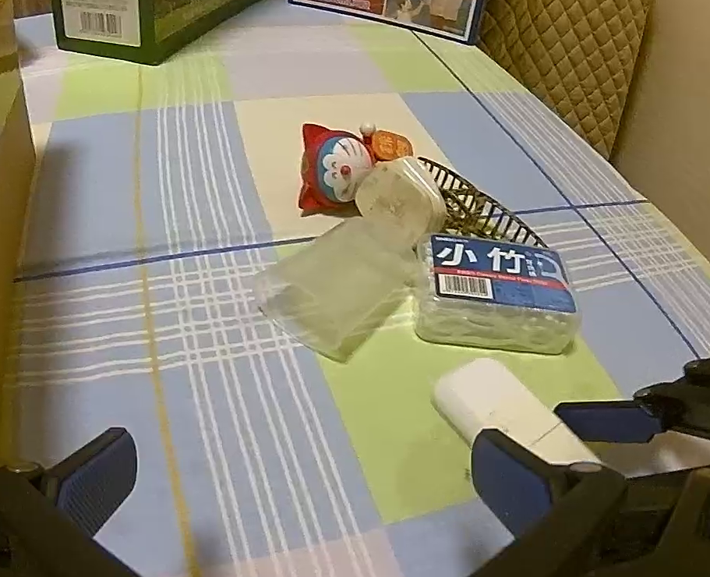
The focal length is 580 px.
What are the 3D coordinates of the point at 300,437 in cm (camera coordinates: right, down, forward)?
(-2.3, 6.4, 24.3)

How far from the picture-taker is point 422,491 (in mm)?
232

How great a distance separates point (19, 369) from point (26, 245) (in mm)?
92

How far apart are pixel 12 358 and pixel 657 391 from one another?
29.2 cm

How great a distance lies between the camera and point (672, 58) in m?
0.830

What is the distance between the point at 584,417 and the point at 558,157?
28.0 centimetres

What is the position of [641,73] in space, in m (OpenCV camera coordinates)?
(0.518, -0.381, 0.904)

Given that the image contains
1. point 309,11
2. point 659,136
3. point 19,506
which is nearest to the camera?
point 19,506

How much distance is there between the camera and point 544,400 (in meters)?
0.275

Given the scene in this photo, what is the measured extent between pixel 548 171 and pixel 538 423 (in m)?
0.256

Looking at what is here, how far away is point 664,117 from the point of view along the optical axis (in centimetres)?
88.1

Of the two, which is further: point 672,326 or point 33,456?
point 672,326

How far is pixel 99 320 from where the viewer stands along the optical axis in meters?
0.271

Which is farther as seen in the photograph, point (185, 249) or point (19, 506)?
point (185, 249)

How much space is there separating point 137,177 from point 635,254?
0.343 m

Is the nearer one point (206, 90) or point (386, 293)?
point (386, 293)

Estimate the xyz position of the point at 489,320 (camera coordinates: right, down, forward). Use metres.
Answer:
(0.066, 0.015, 0.278)

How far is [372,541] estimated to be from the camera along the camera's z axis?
0.697 ft

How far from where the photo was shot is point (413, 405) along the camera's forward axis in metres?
0.264

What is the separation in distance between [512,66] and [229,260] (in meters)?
0.617

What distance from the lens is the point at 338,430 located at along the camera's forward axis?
24.8 centimetres

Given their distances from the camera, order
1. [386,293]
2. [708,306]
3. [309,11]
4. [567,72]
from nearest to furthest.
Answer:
[386,293] < [708,306] < [309,11] < [567,72]

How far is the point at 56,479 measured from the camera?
94 millimetres
